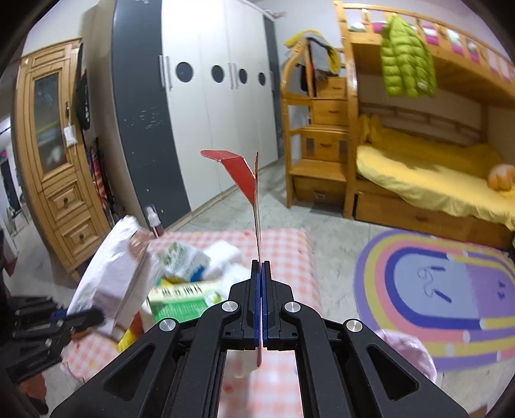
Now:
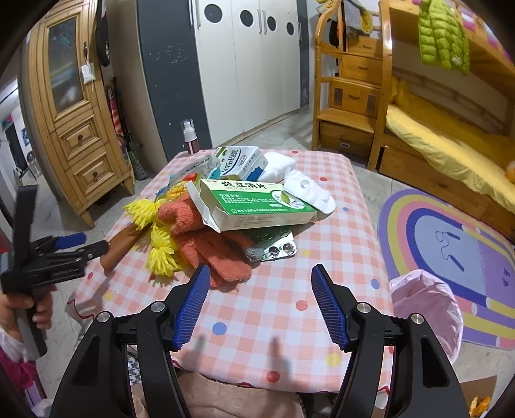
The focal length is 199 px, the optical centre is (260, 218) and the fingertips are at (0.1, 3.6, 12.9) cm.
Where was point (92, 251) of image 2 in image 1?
[74, 325]
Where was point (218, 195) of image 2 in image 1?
[155, 308]
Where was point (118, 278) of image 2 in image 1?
[99, 351]
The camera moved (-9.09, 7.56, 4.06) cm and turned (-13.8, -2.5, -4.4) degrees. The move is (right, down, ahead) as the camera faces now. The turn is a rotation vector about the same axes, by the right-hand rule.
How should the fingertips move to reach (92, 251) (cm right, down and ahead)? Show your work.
Same point in image 1: (74, 325)
Lens distortion: too large to triangulate
Depth ≈ 17.1 cm
Right of the camera ≈ -19.9 cm
Down from the camera ≈ 3.9 cm
Offset = (right, down, depth) − fingertips = (-19.9, 3.9, 17.1) − (0.1, 3.6, 12.9) = (-20.0, 0.3, 4.2) cm
Would the fingertips close on that exact spot? no
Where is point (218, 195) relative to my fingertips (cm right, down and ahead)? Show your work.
Same point in image 1: (155, 308)
Lens distortion: too large to triangulate
Depth ≈ 20.4 cm
Right of the camera = (x − centre x) × depth ÷ focal length = (218 − 260) × 20.4 ÷ 199 = -4.3 cm
Down from the camera = (y − centre y) × depth ÷ focal length = (195 − 218) × 20.4 ÷ 199 = -2.4 cm
Offset = (right, down, depth) − fingertips = (-4.3, -2.4, 20.4) − (0.1, 3.6, 12.9) = (-4.4, -6.0, 7.5) cm
Would the fingertips close on that exact spot? no
